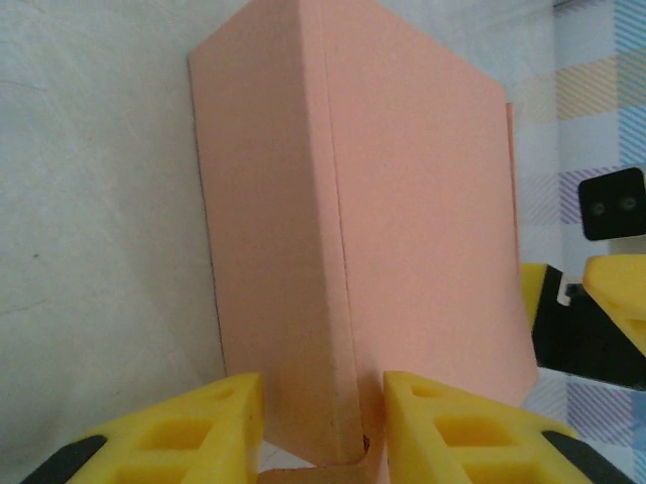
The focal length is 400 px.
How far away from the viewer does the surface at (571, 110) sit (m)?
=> 0.650
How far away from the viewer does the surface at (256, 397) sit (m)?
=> 0.083
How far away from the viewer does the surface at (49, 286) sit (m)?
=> 0.076
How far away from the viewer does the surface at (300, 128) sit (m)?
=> 0.076
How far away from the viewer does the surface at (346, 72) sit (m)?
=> 0.085
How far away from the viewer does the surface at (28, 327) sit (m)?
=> 0.074
